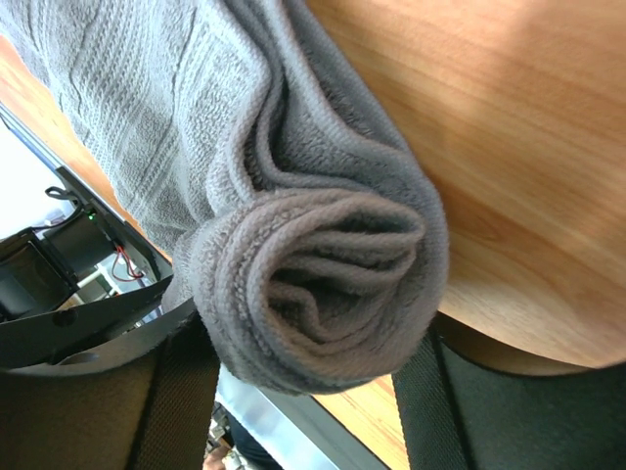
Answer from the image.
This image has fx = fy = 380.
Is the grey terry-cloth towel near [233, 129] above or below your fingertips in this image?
above
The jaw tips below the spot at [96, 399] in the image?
no
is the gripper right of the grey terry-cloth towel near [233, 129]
yes
